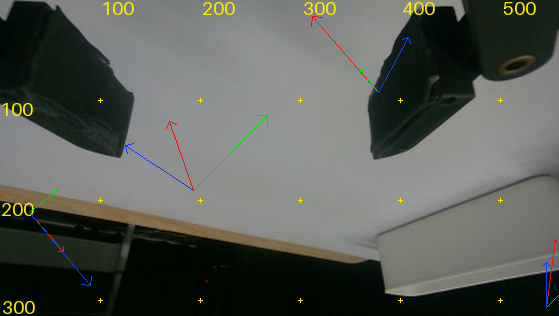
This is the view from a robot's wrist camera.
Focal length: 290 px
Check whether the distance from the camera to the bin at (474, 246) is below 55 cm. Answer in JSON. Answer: {"answer": true}
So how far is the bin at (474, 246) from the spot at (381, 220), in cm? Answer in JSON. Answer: {"answer_cm": 12.7}
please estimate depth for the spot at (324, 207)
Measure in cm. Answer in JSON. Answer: {"answer_cm": 41.1}
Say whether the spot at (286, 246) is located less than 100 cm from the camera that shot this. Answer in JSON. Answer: {"answer": true}
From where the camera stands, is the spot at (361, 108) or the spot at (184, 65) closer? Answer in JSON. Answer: {"answer": "spot at (184, 65)"}
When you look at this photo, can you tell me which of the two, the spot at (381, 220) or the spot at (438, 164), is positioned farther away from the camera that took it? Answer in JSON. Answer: {"answer": "spot at (381, 220)"}
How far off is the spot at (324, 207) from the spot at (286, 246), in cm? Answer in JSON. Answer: {"answer_cm": 23.4}
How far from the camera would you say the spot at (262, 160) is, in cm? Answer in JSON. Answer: {"answer_cm": 30.9}
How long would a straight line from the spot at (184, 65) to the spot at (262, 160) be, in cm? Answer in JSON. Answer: {"answer_cm": 13.3}
